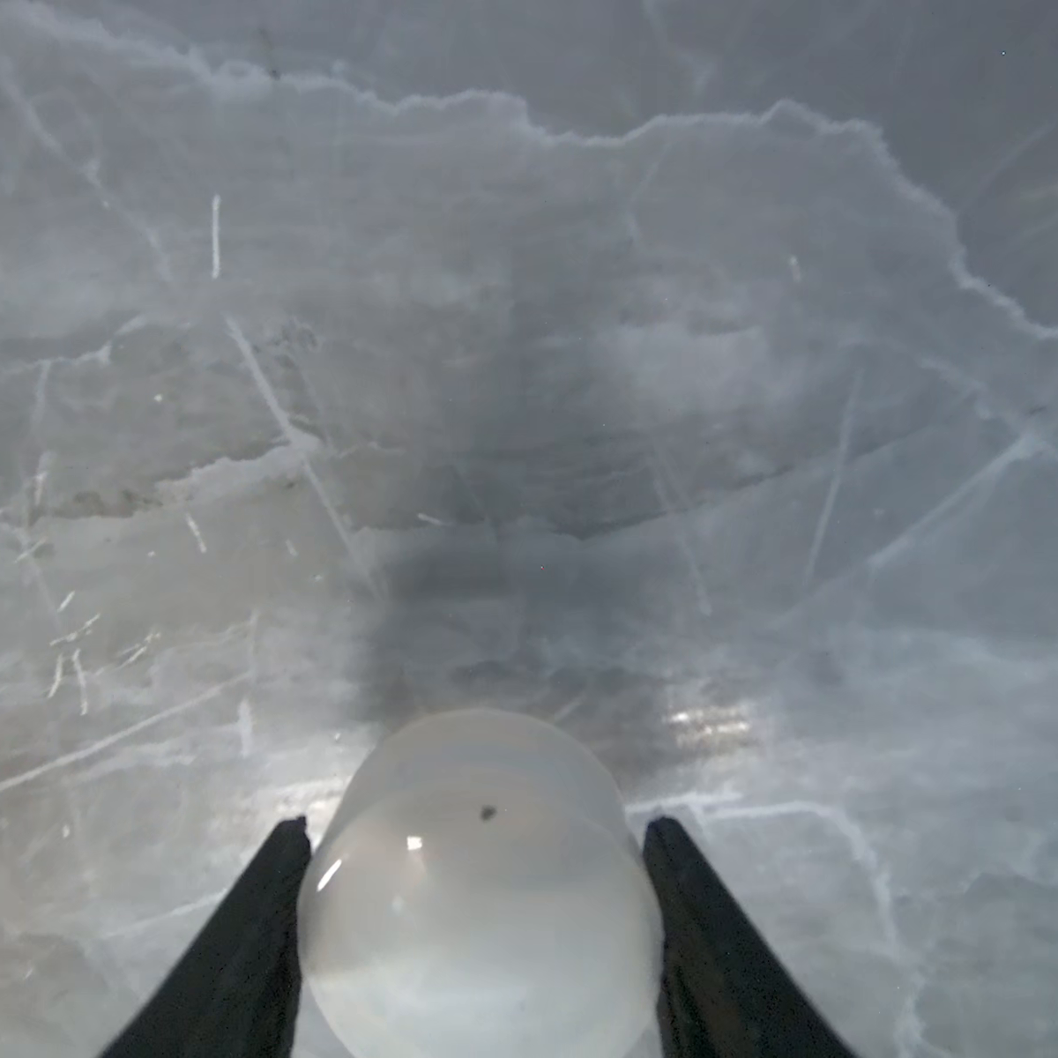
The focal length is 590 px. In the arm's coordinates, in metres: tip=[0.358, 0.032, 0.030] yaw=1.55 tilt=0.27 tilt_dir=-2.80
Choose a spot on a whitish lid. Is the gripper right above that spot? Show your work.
Whitish lid: pixel (476, 907)
Going straight down, the gripper lands at: (484, 854)
Gap right in the picture ≈ 0.001 m
Gap up in the picture ≈ 0.005 m (measured parallel to the ground, though from here the point appears below the landing spot)
Picture right, in the arm's axes = (cos(yaw), sin(yaw)) = (cos(1.55), sin(1.55)) = (0.021, 1.000)
Picture up, in the arm's axes = (-sin(yaw), cos(yaw)) = (-1.000, 0.021)
Move = gap right × picture right + gap up × picture up = 0.001 × (0.021, 1.000) + 0.005 × (-1.000, 0.021) = (-0.005, 0.001) m
New position = tip + move = (0.358, 0.032) + (-0.005, 0.001) = (0.353, 0.033) m
Length of the move = √((-0.005)² + 0.001²) = 0.005 m
Lined up (within 0.02 m)? 0.005 < 0.02, so yes
